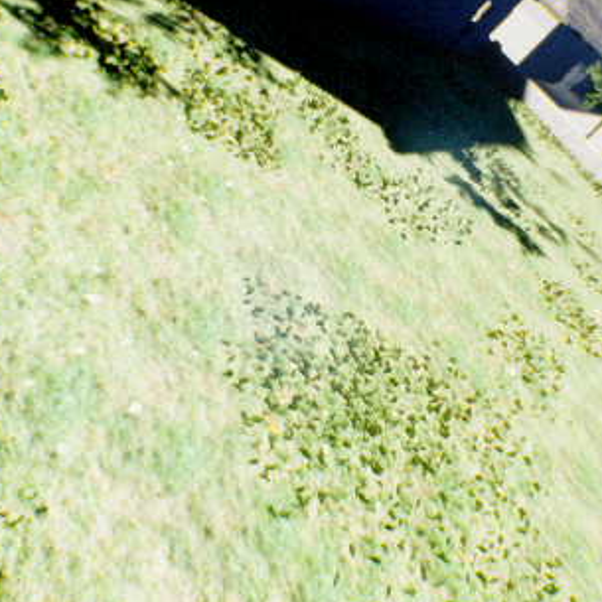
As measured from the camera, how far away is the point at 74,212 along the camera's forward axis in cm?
553

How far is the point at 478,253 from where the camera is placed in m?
10.8

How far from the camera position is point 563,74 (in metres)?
38.9

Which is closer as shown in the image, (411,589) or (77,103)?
(411,589)

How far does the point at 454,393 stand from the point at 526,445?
1.25 meters

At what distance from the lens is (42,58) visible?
6592 millimetres

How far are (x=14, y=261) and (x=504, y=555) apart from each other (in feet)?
16.4

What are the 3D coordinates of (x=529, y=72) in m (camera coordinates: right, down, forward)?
(12.84, -12.85, 32.90)

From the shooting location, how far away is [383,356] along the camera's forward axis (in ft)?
22.8

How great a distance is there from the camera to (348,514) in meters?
5.29

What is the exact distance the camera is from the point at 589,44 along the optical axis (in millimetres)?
35592

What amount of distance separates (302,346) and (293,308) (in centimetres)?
41

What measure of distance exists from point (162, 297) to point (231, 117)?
11.7 ft

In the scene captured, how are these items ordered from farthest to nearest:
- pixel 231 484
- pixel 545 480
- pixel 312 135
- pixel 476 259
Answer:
pixel 476 259 → pixel 312 135 → pixel 545 480 → pixel 231 484

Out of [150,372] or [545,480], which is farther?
[545,480]

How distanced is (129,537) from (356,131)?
8272 mm

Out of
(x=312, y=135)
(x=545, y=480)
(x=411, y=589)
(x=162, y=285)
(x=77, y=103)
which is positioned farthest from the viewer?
(x=312, y=135)

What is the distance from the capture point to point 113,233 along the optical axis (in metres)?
5.65

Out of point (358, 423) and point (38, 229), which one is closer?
point (38, 229)

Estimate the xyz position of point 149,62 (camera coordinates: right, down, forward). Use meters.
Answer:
(-1.86, -3.00, 7.88)

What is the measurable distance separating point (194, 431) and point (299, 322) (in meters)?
1.85

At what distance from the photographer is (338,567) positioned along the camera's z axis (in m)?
4.92

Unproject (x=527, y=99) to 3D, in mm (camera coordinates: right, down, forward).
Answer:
(9850, -8742, 25585)
